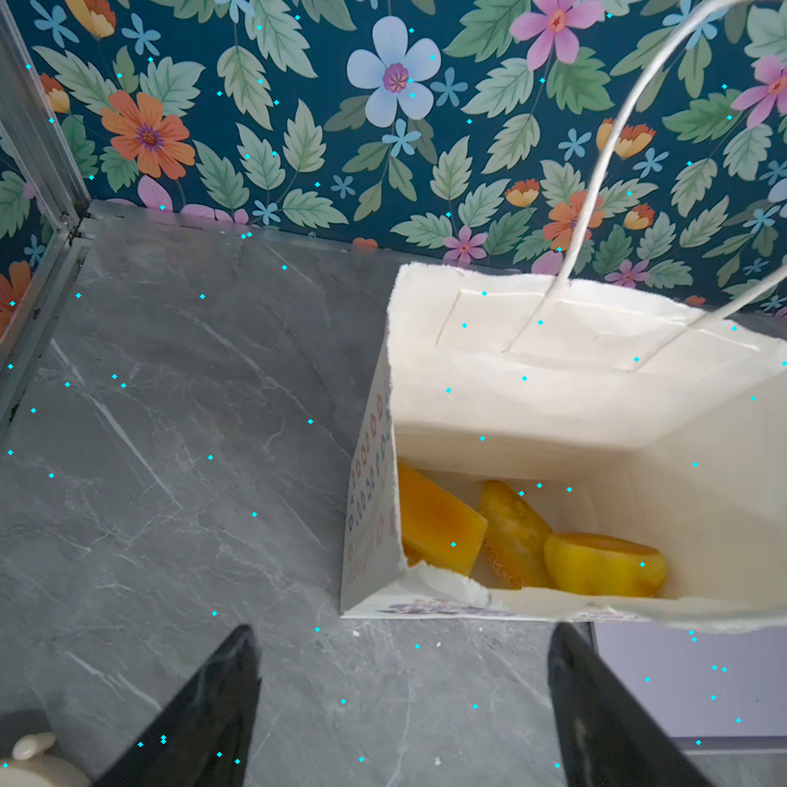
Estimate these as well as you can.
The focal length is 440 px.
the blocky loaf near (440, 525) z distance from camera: 33.2 cm.
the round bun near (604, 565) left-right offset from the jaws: Right: 13.4 cm.
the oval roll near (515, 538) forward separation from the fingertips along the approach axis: 21.3 cm.
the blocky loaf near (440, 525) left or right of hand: Right.
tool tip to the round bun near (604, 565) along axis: 15.2 cm.
